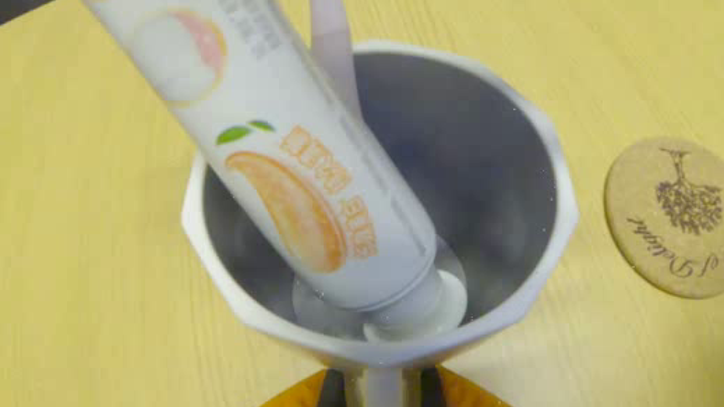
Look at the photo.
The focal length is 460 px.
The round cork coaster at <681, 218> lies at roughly 18.5 cm from the camera.
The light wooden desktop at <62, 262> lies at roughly 20.2 cm from the camera.
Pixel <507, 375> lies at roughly 16.2 cm from the camera.
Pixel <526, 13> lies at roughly 26.9 cm from the camera.
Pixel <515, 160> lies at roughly 11.4 cm from the camera.
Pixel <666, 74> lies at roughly 23.5 cm from the camera.
